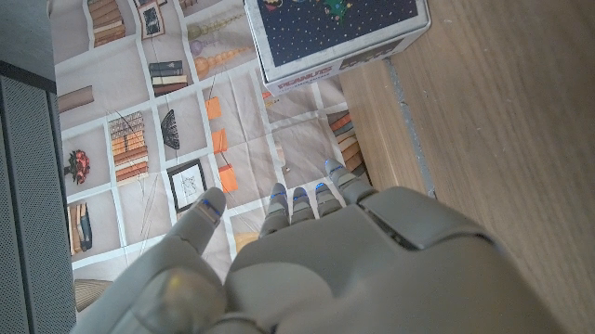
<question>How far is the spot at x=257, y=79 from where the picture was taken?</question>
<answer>Maybe 568 mm.</answer>
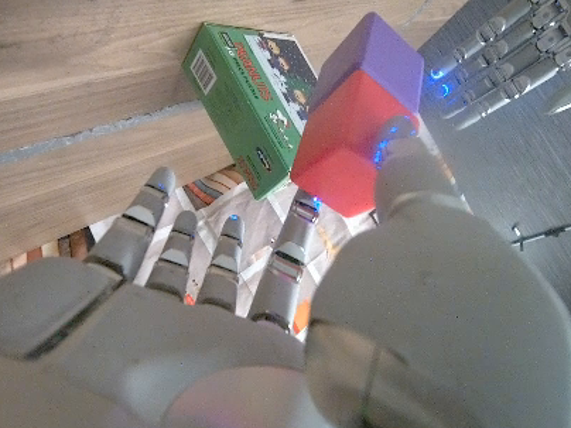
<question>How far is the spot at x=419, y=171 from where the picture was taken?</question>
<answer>Maybe 95 mm.</answer>
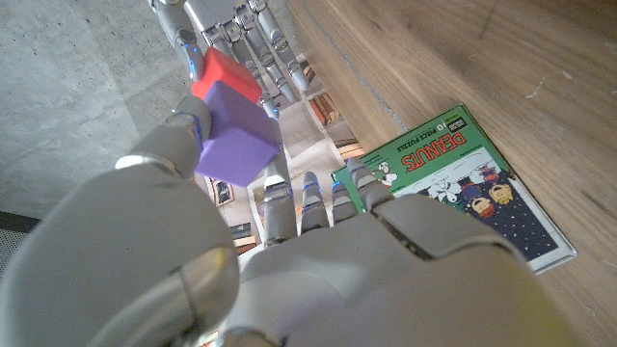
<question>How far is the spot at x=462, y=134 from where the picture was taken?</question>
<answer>Maybe 217 mm.</answer>
